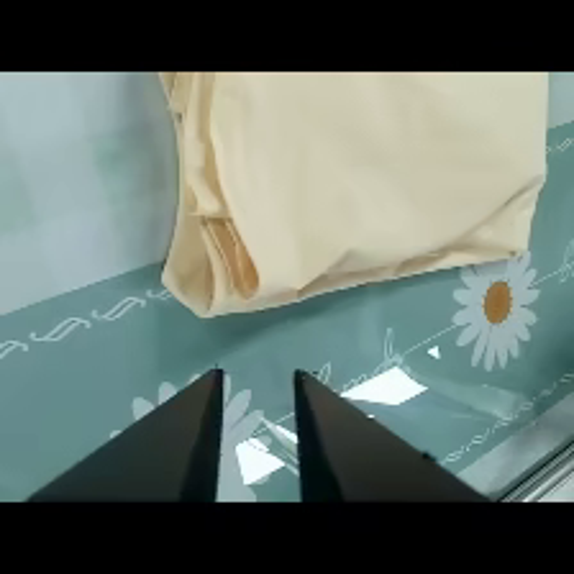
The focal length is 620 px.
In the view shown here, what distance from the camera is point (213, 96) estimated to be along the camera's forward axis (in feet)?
1.119

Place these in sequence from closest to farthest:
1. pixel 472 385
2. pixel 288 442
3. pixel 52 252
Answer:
pixel 52 252 < pixel 288 442 < pixel 472 385

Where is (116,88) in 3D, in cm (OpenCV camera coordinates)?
(-8.4, -11.6, 34.1)

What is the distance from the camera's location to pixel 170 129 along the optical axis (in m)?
0.360

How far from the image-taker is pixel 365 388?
463 millimetres

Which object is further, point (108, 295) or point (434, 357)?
point (434, 357)

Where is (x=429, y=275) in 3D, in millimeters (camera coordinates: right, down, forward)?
(129, -17, 491)

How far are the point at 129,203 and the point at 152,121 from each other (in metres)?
0.049

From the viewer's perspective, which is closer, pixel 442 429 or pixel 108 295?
pixel 108 295

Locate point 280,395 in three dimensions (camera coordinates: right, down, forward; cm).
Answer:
(0.9, 6.8, 42.2)

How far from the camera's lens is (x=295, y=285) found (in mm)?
373

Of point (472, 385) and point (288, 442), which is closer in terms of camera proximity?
point (288, 442)

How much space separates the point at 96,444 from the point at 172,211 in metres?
0.143

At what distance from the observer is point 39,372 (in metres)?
0.333

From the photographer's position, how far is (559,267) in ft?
1.936

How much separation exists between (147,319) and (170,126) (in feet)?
0.373

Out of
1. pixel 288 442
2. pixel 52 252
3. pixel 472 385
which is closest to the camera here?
pixel 52 252

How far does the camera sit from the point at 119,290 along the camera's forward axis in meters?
0.353

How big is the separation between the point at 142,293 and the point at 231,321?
0.064 metres

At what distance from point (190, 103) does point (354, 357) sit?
21.8 cm

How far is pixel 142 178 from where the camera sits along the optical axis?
0.354m

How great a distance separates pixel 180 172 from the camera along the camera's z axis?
1.185 ft

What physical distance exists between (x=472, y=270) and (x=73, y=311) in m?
0.335
